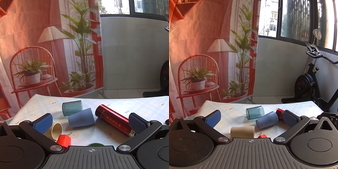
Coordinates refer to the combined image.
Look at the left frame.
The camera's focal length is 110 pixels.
[request] How far back from the lens is the translucent teal cup @ <72, 107>? In centimeters, please. Tell me briefly.
[reply] Around 53.3 cm.
[request] Is it the small red cup @ <64, 140> or the matte blue plastic cup @ <81, 120> that's closer to the camera? Tell me briefly.
[reply] Closer: the small red cup
[request] i need the depth for the flower-print cloth @ <143, 107>
In centimeters, please. Tell me briefly.
[reply] 54.8 cm from the camera.
[request] Taking depth into account, what's the distance between the translucent teal cup @ <72, 107> and the red metal flask @ <113, 120>? In centimeters, please. Tell me briefly.
[reply] Best guess: 20.0 cm.
[request] Looking at this photo, what's the depth of the red metal flask @ <113, 120>? In centimeters, please. Answer in a sentence.
[reply] I'd estimate 43.6 cm.
